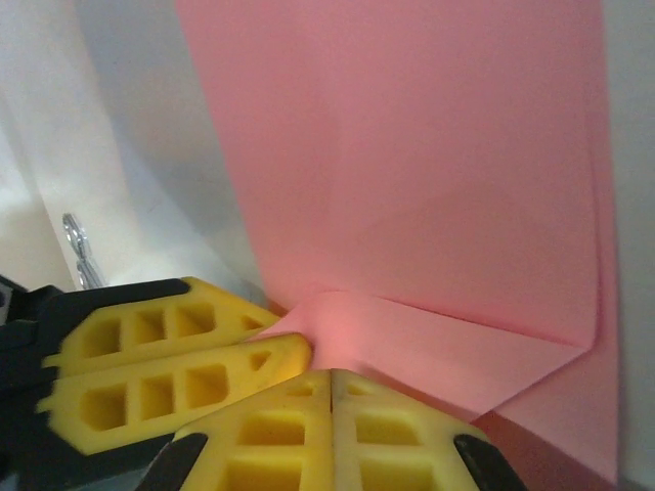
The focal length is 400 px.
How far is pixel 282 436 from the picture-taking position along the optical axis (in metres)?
0.073

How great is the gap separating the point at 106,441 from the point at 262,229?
67mm

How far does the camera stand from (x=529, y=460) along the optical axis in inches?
3.00

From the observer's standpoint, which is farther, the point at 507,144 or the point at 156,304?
the point at 156,304

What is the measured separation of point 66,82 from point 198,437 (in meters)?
0.262

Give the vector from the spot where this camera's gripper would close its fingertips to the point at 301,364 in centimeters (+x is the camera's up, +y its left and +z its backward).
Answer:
(0.1, 0.8, -1.6)

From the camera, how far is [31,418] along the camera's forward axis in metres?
0.094

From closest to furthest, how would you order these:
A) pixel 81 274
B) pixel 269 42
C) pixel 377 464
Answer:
pixel 377 464 < pixel 269 42 < pixel 81 274

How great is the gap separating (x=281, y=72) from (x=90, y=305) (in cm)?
8.3

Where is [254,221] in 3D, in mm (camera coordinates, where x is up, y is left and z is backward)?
(7, 22, -125)

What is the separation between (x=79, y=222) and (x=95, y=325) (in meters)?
0.329

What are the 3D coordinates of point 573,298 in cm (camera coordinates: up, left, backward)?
(-0.8, -3.7, -6.0)

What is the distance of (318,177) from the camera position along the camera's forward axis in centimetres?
9.5

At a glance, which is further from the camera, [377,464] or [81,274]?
[81,274]

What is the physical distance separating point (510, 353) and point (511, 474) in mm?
22

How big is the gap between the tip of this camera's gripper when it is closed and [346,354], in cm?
1.2

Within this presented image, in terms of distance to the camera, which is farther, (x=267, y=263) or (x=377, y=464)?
(x=267, y=263)

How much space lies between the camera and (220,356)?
0.107 meters

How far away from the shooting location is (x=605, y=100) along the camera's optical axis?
49mm

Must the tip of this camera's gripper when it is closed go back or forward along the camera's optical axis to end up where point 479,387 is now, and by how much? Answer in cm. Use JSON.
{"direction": "back", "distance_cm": 1.7}

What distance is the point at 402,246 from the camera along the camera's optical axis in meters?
0.083

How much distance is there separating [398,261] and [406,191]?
0.62 inches

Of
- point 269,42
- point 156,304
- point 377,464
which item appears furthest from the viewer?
point 156,304

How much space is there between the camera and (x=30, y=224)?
0.582 meters

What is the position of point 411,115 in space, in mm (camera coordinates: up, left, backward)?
(23, -15, -71)

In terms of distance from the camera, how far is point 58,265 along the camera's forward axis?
0.615 m

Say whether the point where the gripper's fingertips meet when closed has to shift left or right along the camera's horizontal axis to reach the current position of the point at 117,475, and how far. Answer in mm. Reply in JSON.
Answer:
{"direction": "left", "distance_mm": 47}
